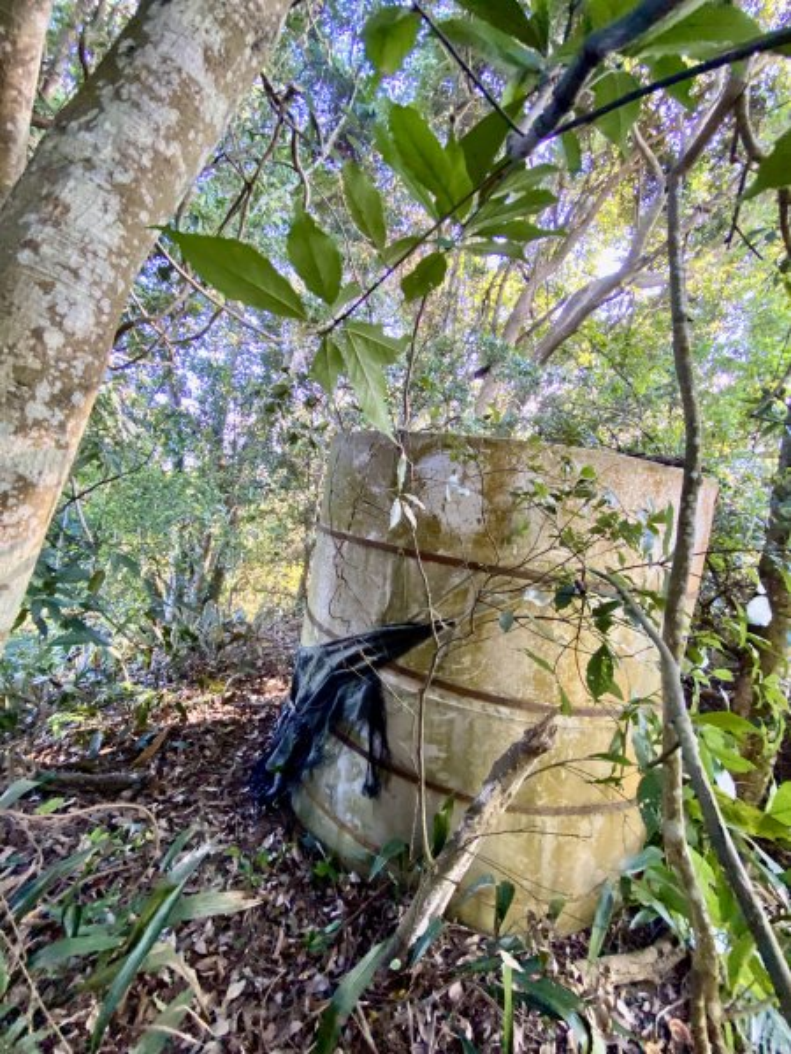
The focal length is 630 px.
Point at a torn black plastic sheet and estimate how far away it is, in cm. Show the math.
Location: (334, 705)
Edges: (259, 803), (403, 622)
Apparent size = √((403 − 259)² + (803 − 622)²) = 231 px
Real size ≈ 78.1 cm
Distance from the camera = focal length × real size / apparent size = 630 × 78.1 / 231 = 213.0 cm
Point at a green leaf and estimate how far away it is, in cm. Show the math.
Location: (132, 965)
Edges: (90, 1049), (180, 884)
Apparent size = √((180 − 90)² + (1049 − 884)²) = 188 px
Real size ≈ 41.1 cm
Distance from the camera = focal length × real size / apparent size = 630 × 41.1 / 188 = 137.7 cm
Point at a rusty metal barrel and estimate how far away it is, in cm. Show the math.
Location: (494, 650)
Edges: (487, 440), (491, 928)
Apparent size = √((491 − 487)² + (928 − 440)²) = 488 px
Real size ≈ 149.0 cm
Distance from the camera = focal length × real size / apparent size = 630 × 149.0 / 488 = 192.4 cm
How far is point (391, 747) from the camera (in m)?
2.005
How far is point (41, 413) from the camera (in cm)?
84.9
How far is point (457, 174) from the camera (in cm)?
64.6
